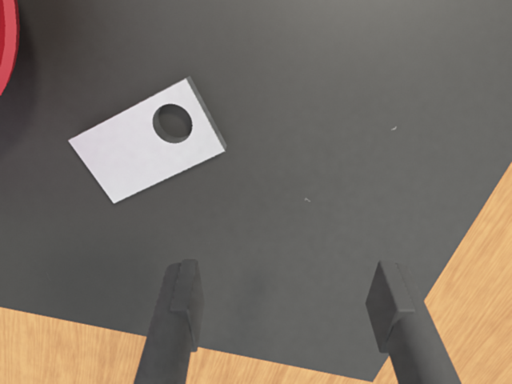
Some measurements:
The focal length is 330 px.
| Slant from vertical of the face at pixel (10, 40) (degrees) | 90 deg |
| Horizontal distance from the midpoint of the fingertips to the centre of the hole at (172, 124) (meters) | 0.071 metres |
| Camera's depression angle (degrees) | 66 deg |
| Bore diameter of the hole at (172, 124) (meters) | 0.025 metres |
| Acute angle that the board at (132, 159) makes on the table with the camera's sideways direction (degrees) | 26 deg |
